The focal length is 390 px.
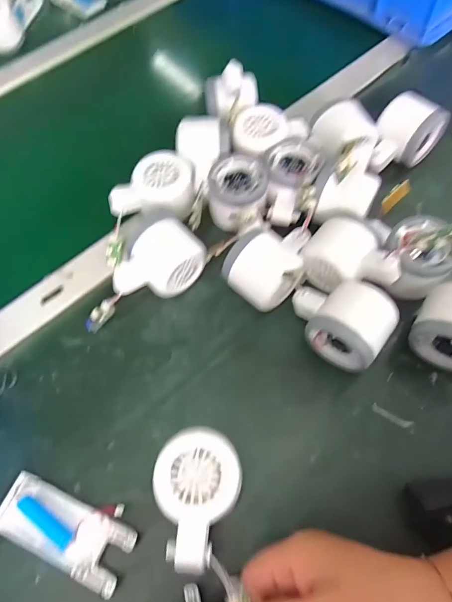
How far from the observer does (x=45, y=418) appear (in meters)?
0.339

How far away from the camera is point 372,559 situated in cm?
22.8

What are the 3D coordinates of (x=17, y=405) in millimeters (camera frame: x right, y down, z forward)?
(-182, 91, 345)

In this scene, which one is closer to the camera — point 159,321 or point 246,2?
point 159,321

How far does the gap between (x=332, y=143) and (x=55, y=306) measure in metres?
0.325

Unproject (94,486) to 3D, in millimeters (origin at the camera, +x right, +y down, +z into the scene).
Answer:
(-105, 147, 313)

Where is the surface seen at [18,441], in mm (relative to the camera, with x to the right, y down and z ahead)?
(-174, 117, 331)

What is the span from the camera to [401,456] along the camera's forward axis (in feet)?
1.013

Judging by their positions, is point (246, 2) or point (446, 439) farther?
point (246, 2)

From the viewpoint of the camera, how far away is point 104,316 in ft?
1.199

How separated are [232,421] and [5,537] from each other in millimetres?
189

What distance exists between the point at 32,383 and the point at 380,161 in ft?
1.341

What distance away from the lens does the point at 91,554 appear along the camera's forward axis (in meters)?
0.288

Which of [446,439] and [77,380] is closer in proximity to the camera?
[446,439]

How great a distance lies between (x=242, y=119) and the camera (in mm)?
406

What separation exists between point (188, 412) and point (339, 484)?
0.132 metres

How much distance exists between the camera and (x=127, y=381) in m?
0.350

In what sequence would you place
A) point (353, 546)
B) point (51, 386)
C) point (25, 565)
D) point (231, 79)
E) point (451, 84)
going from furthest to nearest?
point (451, 84), point (231, 79), point (51, 386), point (25, 565), point (353, 546)

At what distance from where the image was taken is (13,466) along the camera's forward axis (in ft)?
1.054

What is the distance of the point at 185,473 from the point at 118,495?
8.0 centimetres

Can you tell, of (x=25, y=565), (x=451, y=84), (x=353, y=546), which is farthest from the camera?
(x=451, y=84)

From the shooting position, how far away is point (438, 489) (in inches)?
10.54

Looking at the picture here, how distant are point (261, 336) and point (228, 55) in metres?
0.610
